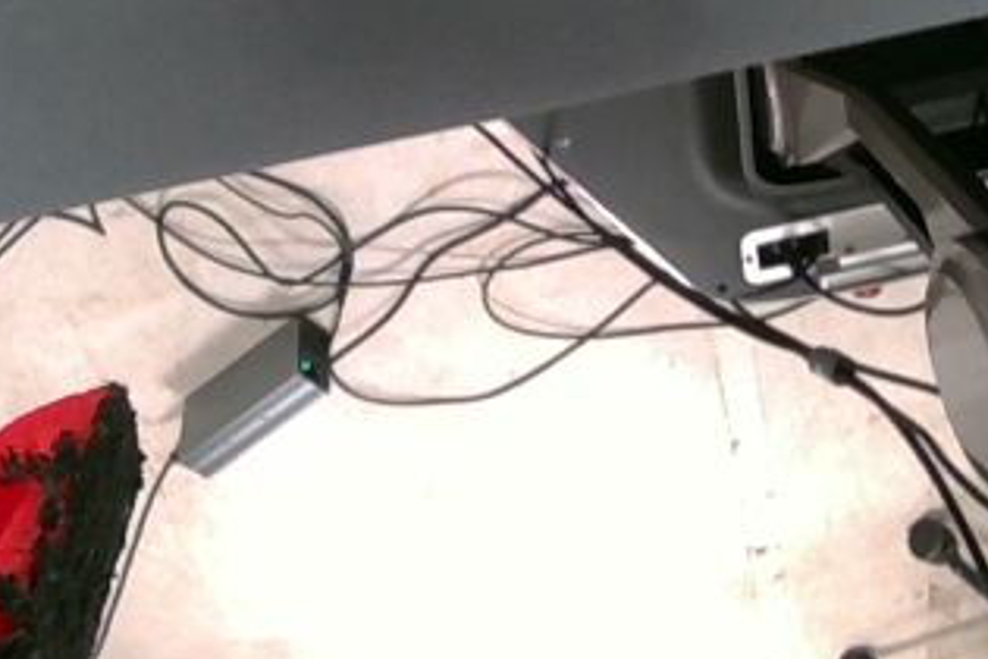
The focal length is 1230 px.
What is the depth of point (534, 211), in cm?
140.1
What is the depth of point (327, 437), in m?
1.603
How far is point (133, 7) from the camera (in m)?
0.194
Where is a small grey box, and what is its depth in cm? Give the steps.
Pixel: (252, 400)
Opposite edges: (173, 456), (331, 338)
Apparent size = sqrt((331 - 173)**2 + (456 - 338)**2) = 197 px
Actual size ~ 23.6 cm
Distance from the camera = focal length * actual size / apparent size = 1230 * 23.6 / 197 = 147.4 cm
